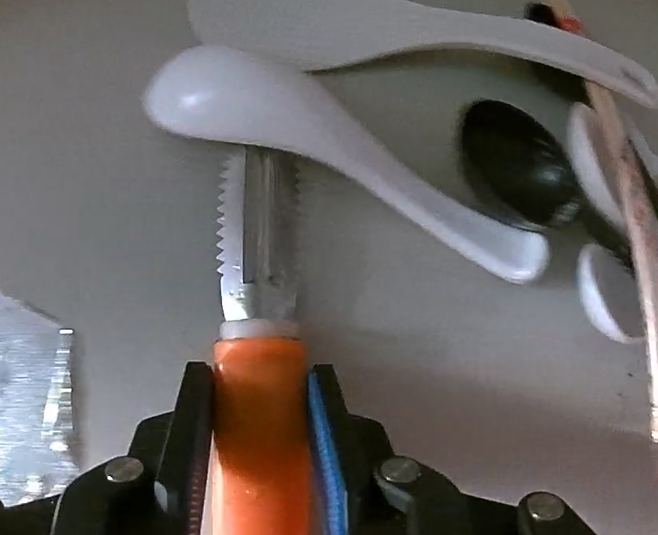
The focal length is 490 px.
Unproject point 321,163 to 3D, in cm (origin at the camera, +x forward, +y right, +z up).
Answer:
(15.0, -0.2, 3.2)

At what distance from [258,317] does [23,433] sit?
0.07 m

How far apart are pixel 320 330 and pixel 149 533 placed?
75 mm

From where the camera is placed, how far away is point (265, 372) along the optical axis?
0.375ft

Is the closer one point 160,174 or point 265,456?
point 265,456

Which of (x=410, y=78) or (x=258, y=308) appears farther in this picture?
(x=410, y=78)

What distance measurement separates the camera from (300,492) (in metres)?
0.11

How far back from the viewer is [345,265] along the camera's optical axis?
14.2cm

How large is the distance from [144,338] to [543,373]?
0.12 meters

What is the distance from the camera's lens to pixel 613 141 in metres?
0.15

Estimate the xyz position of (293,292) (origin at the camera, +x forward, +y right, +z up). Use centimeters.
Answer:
(12.9, -0.9, -0.7)

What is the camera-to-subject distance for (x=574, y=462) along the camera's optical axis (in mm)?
136

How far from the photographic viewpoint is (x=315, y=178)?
0.15m

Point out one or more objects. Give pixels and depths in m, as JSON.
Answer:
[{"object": "white ladle", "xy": [303, 128], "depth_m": 0.134}, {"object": "black spoon", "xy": [519, 165], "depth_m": 0.145}, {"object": "serrated knife", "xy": [260, 471], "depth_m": 0.106}, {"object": "white rice paddle", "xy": [383, 25], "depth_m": 0.167}, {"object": "grey counter", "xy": [66, 89], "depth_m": 0.144}]

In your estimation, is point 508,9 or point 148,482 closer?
point 148,482

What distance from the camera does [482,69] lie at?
177 mm

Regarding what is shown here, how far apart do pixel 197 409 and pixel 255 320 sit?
3.0cm

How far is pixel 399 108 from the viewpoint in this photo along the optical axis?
0.535ft
